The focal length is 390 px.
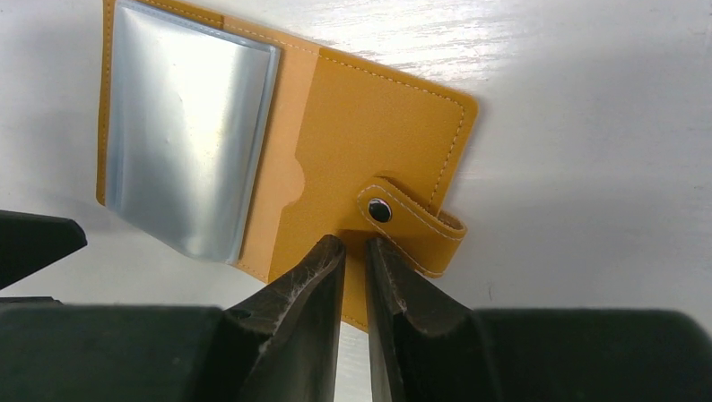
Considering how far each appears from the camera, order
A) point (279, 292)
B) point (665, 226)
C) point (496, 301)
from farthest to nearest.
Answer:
point (496, 301) → point (665, 226) → point (279, 292)

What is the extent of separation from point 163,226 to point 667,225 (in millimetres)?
192

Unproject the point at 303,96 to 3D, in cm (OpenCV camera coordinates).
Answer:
(-1.9, -3.9, 14.3)

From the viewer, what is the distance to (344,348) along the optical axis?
0.561ft

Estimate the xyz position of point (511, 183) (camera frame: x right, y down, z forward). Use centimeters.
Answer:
(5.3, -0.6, 12.9)

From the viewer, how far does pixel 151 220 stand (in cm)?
17.7

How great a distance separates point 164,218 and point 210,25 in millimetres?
85

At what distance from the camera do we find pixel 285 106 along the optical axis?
0.146m

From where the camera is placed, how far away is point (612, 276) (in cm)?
12.6

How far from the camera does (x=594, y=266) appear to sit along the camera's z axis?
12.7 centimetres

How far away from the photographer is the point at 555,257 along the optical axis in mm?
131

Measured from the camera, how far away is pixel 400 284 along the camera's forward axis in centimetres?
9.5

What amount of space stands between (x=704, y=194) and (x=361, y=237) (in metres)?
0.109

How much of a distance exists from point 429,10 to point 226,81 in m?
0.076

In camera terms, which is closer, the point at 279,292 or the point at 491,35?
the point at 279,292

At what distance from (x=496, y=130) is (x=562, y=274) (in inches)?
2.16

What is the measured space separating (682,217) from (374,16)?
0.116 metres

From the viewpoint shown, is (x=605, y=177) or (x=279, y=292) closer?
(x=279, y=292)

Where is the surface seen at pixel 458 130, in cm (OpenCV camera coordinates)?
(3.4, -2.4, 12.8)

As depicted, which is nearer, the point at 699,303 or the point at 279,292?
the point at 279,292

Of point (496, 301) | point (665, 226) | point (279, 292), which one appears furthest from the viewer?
point (496, 301)

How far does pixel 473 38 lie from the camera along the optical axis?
0.122 meters

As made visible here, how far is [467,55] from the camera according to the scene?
0.406ft
